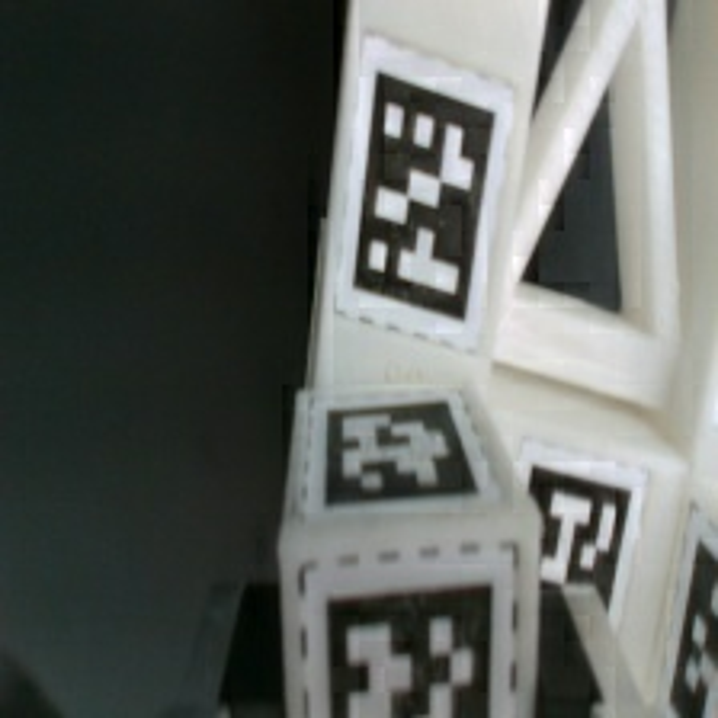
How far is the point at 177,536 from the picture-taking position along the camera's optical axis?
0.630 ft

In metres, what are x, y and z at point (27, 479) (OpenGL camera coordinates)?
(-0.122, -0.026, -0.184)

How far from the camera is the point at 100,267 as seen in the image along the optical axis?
0.175 metres

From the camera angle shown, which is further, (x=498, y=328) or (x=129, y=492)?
(x=129, y=492)

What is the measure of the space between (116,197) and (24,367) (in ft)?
0.159

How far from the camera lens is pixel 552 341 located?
105mm

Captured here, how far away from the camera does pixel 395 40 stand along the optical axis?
9.5 cm

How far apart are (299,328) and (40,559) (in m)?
0.109

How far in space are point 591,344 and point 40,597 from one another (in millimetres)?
198

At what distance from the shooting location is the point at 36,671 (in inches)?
7.73

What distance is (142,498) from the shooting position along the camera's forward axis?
0.619 ft

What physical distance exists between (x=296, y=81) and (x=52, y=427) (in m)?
0.112

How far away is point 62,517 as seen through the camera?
18.8 cm

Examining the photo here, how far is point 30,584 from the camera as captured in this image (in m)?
0.191

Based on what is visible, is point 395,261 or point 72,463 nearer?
point 395,261

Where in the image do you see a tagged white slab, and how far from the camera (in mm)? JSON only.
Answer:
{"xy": [434, 193], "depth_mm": 100}

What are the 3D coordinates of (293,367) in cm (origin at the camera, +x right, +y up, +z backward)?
(-2.6, -0.3, -18.5)

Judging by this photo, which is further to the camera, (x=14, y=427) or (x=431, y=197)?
(x=14, y=427)
